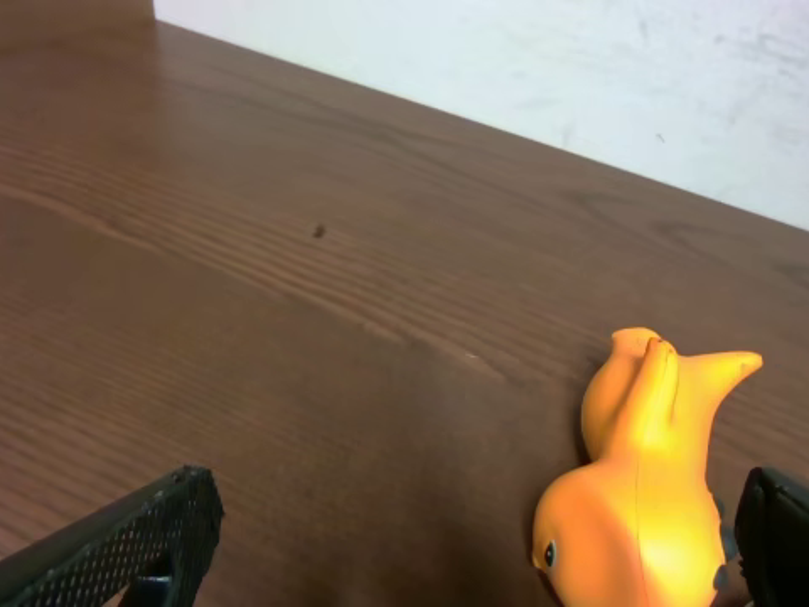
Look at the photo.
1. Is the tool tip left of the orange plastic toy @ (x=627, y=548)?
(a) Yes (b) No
a
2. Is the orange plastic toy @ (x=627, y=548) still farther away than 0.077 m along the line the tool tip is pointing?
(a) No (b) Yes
a
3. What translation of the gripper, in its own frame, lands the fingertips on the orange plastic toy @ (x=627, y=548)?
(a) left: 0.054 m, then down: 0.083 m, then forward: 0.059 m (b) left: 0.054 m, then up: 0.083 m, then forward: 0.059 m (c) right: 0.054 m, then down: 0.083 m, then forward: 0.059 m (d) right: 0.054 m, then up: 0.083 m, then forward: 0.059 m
c
